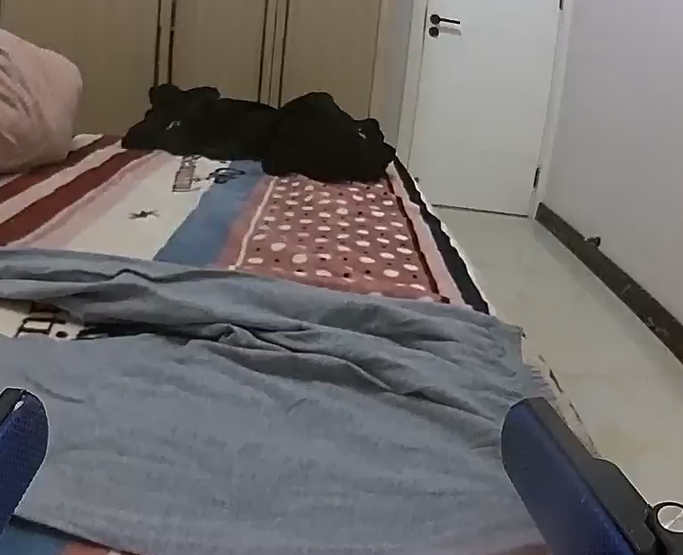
[INFO] the surface at (x=622, y=313) rearward offset from the surface at (x=337, y=223): 3.5 ft
[INFO] the surface at (x=550, y=27) rearward offset from the surface at (x=17, y=90): 5.5 ft
[INFO] the surface at (x=523, y=158) rearward offset from the surface at (x=507, y=375): 7.9 ft
[INFO] distance camera to the surface at (x=493, y=129): 9.2 ft
[INFO] the surface at (x=493, y=129) to the surface at (x=550, y=27) dist: 2.2 ft
[INFO] estimated 3D distance, the surface at (x=622, y=313) to the surface at (x=337, y=223): 5.1 ft
